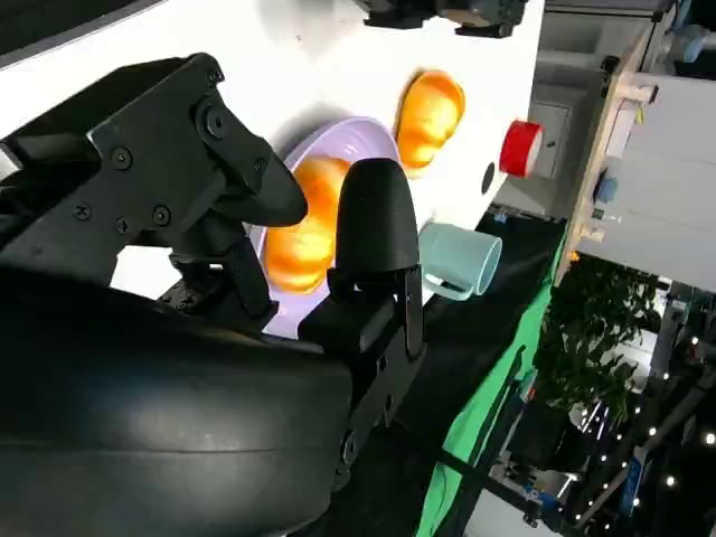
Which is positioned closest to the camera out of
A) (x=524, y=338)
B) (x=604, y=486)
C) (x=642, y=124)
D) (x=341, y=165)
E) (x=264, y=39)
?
(x=264, y=39)

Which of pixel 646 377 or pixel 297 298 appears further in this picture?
pixel 646 377

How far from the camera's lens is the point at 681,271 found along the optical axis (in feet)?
7.894

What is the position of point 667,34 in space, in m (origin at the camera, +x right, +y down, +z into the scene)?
(1.555, -1.206, 2.187)

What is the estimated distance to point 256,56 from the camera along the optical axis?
256 millimetres

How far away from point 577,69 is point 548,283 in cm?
142.4

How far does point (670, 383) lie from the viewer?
468.6 cm

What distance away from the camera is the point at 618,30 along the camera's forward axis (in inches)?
87.39

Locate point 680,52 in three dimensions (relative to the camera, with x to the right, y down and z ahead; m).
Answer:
(1.600, -1.100, 2.157)

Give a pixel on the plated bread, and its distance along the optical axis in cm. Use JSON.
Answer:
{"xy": [300, 236], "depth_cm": 29.9}

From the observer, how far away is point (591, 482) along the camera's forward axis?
14.079 ft

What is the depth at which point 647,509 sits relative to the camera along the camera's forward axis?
4494mm

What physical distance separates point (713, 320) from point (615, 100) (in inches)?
158.15

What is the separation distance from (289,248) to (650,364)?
5.168 meters

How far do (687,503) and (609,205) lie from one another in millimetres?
3969

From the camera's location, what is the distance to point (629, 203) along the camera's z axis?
2279 mm

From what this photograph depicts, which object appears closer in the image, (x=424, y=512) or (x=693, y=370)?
(x=424, y=512)

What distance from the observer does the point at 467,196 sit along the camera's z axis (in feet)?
2.314
